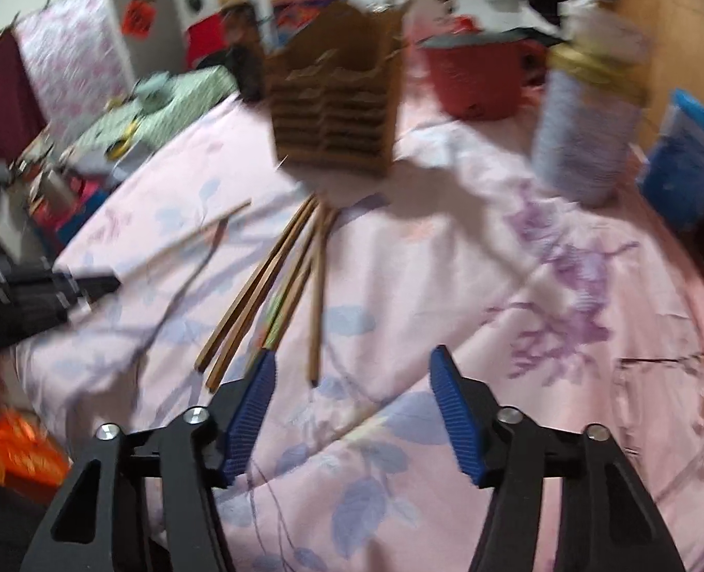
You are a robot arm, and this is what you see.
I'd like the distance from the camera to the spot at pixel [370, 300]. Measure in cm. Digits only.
24.7
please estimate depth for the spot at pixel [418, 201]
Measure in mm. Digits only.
314
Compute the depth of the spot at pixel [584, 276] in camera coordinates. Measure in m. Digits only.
0.239
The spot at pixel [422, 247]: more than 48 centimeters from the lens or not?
no
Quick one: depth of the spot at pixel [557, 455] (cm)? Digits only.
6.2
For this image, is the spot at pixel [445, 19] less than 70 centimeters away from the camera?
yes
